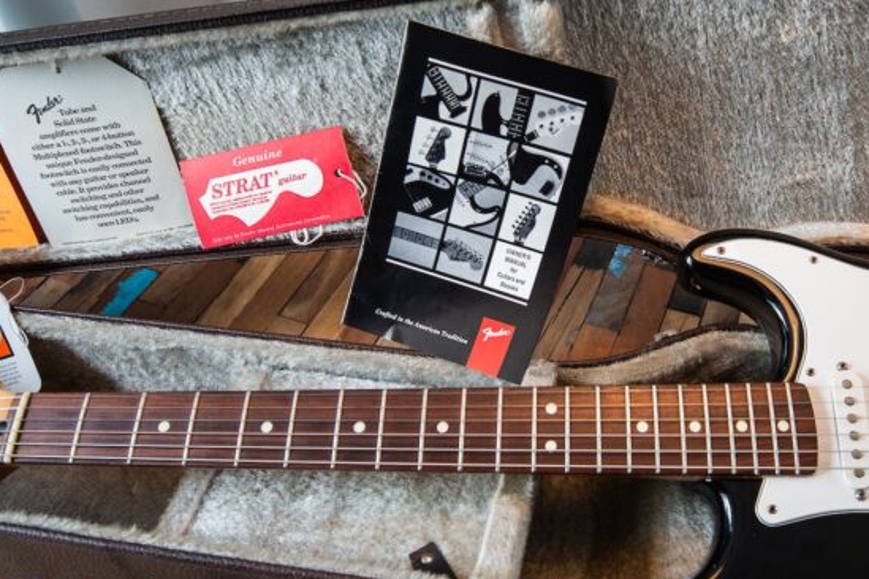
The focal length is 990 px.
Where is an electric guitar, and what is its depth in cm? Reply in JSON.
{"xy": [841, 470], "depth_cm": 58.3}
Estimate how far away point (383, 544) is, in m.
0.657
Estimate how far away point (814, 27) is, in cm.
63.0
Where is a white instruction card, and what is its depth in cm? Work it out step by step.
Pixel: (87, 151)
Endpoints: (7, 70), (165, 230)
Size in the image = √((165 − 7)² + (230 − 70)²) = 225 px
Physical size ≈ 15.2 cm
Distance from the camera = focal length × physical size / size in the image = 990 × 15.2 / 225 = 66.9 cm
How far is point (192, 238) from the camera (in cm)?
70.5
